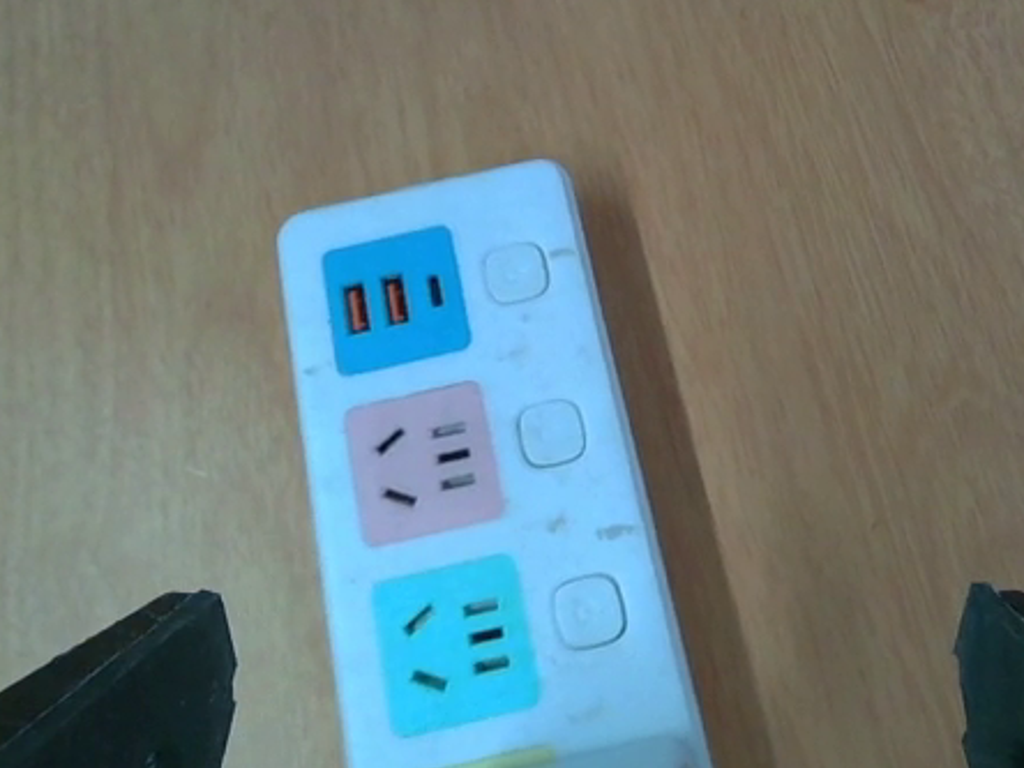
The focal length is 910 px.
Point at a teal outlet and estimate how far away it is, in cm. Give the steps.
Pixel: (450, 623)
Opposite edges: (438, 570), (469, 723)
Size in pixels = √((469 − 438)² + (723 − 570)²) = 156 px
True size ≈ 3.4 cm
Depth = focal length × true size / size in pixels = 910 × 3.4 / 156 = 19.8 cm
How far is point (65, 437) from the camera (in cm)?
25.1
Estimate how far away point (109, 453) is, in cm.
25.0
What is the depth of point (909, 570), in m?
0.233
